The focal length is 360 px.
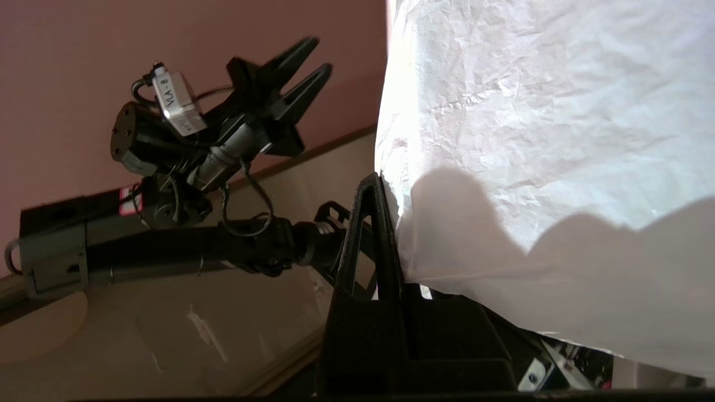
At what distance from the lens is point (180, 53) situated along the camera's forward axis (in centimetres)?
61.6

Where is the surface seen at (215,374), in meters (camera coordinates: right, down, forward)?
(-0.360, 0.436, 0.894)

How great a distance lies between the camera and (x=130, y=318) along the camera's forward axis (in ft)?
2.494

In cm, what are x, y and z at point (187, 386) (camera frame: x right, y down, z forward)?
(-41.2, 44.6, 85.5)

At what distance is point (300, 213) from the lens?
0.998m

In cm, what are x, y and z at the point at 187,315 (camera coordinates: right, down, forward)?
(-39.7, 26.5, 82.8)

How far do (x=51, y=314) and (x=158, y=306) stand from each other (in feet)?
0.593

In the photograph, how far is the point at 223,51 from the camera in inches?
25.50

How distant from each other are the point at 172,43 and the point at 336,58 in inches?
13.18

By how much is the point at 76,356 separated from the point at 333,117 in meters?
0.733

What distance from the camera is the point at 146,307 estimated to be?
77.4cm

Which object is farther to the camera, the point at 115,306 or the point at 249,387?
the point at 249,387

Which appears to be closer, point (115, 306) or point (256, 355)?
point (115, 306)

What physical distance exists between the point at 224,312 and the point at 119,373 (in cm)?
23.9

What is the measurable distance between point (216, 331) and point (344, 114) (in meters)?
0.613

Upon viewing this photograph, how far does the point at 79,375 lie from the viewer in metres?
0.724

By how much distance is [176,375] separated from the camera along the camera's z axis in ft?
2.738

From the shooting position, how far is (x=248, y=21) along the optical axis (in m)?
0.660

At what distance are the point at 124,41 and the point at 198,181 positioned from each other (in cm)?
35.9

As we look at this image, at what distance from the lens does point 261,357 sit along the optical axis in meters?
0.964
